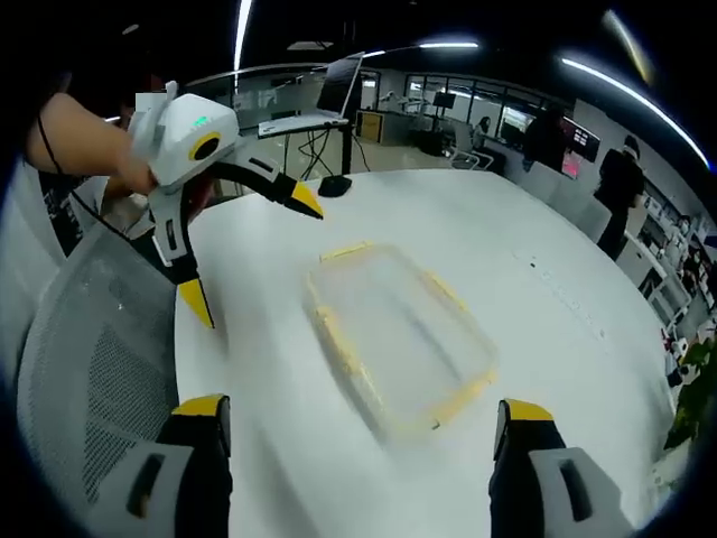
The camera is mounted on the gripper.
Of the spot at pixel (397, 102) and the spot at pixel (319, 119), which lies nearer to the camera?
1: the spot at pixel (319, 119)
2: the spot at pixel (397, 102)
1
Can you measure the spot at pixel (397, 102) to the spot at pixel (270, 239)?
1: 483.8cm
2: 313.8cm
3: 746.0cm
1
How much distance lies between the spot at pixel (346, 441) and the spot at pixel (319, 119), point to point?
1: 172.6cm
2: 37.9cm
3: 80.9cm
3
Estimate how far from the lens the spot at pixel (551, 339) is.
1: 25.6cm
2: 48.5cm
1
